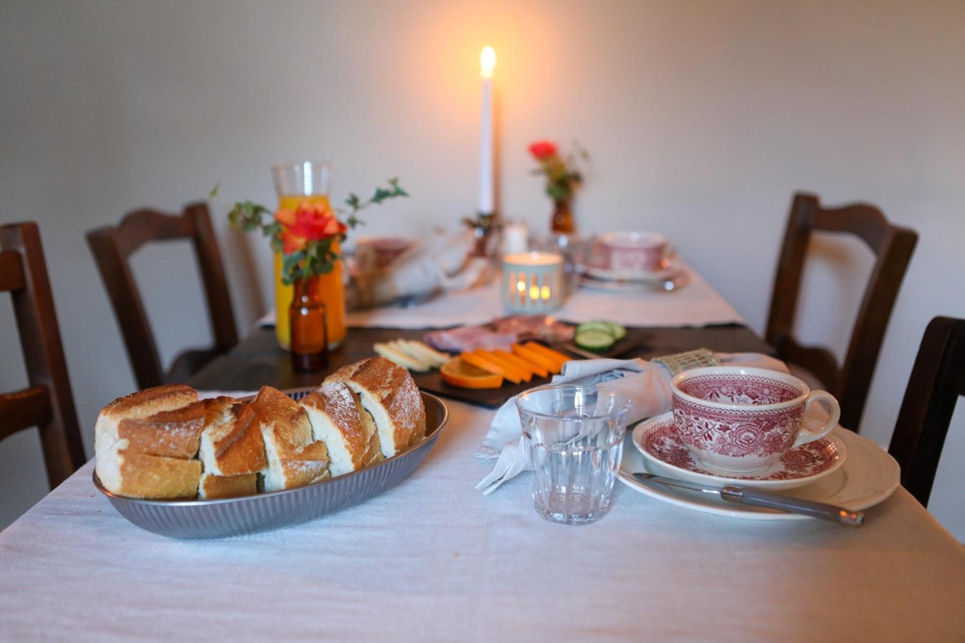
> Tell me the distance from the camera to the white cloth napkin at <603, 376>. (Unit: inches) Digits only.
44.2
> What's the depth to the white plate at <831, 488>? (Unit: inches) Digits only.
37.1
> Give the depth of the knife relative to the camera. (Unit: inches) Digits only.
35.2
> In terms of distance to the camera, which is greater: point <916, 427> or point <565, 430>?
point <916, 427>
